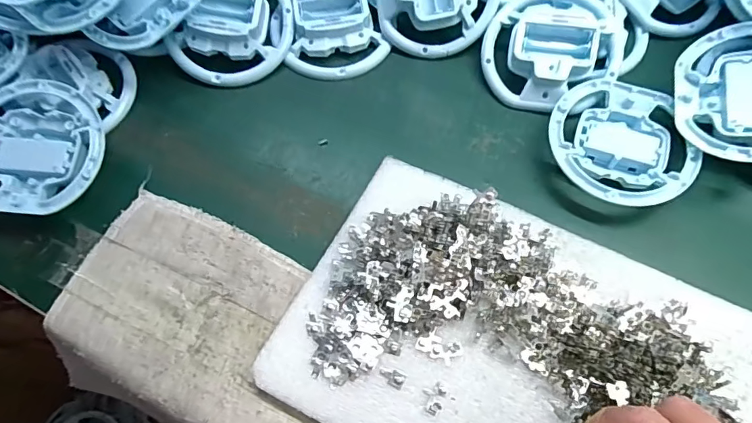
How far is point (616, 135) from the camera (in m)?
0.336
